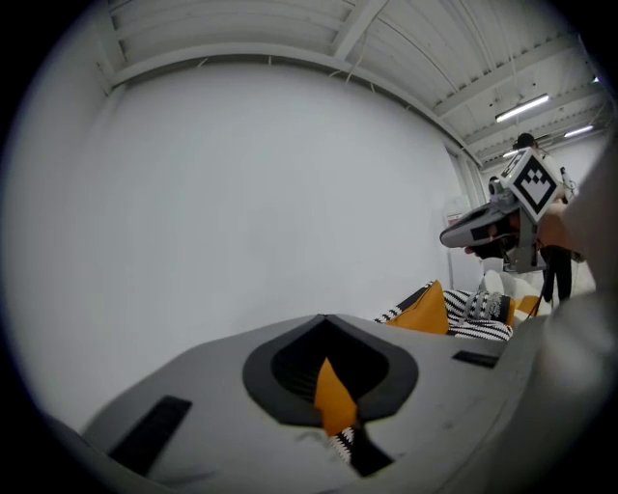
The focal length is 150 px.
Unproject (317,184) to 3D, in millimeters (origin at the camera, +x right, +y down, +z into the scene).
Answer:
(5, -305, 726)

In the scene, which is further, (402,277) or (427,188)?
(427,188)

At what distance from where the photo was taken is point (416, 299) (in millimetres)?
850

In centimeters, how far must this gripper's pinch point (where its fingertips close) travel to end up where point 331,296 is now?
61.3

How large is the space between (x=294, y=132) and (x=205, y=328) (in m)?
1.075

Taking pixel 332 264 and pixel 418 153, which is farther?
pixel 418 153

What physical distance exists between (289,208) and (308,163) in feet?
0.946

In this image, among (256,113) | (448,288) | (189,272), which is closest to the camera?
(189,272)

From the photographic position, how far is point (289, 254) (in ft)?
2.091

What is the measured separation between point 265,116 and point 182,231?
766 mm

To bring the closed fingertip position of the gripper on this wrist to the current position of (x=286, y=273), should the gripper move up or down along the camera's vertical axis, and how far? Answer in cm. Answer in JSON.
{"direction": "down", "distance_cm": 8.1}

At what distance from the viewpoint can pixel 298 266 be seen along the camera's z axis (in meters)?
0.646

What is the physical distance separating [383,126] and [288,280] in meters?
1.461

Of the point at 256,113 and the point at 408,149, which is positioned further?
the point at 408,149

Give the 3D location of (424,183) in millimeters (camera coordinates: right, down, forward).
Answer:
(994, -548, 1101)

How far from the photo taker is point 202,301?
18.66 inches

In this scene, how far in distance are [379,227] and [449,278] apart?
1.043m

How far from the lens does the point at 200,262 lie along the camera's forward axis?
493mm

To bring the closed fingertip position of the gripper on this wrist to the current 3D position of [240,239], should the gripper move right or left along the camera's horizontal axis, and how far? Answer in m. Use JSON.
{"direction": "left", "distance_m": 0.324}

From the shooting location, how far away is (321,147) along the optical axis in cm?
76.3

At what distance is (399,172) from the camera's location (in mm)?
981

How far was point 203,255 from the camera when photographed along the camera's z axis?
0.502 metres

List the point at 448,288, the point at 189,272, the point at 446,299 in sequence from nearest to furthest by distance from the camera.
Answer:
the point at 189,272 < the point at 446,299 < the point at 448,288

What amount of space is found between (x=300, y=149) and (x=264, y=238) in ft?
1.748

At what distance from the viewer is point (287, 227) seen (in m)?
0.649

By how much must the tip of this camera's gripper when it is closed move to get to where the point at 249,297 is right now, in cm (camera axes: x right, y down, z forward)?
(-28.5, 17.4, 44.2)

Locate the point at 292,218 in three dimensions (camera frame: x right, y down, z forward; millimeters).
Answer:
(-112, -115, 662)
